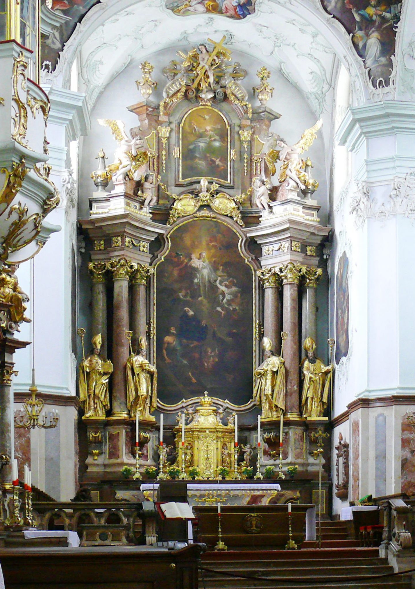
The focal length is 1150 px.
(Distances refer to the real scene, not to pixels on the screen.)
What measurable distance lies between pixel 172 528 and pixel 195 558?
129 centimetres

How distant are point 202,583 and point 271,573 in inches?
50.5

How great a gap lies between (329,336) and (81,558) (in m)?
15.7

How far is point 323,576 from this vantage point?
49.6 ft

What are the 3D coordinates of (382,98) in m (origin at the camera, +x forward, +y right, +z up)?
(21.05, 3.22, 3.61)

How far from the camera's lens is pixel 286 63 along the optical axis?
24806mm

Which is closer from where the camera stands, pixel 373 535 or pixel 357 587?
pixel 357 587

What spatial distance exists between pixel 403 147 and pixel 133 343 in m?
6.67

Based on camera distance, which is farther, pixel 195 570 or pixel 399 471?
pixel 399 471

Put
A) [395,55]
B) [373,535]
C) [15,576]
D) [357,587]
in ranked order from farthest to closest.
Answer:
[395,55] > [373,535] > [357,587] > [15,576]

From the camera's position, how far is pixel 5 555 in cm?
888

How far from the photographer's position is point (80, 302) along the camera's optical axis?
23.7 metres

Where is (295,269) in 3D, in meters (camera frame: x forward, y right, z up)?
(23.61, 1.82, 0.52)

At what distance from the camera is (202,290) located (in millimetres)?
24173

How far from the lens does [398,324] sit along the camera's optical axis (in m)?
20.2

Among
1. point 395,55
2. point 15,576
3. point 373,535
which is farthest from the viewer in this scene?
point 395,55

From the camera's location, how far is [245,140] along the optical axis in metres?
24.7

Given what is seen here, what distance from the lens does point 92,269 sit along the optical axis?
2323cm

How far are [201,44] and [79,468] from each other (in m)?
9.50

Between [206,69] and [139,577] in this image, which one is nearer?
[139,577]

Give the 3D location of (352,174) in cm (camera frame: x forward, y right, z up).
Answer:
(2208, 280, 231)

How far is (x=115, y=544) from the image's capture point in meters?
14.1

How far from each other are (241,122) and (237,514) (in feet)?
33.6
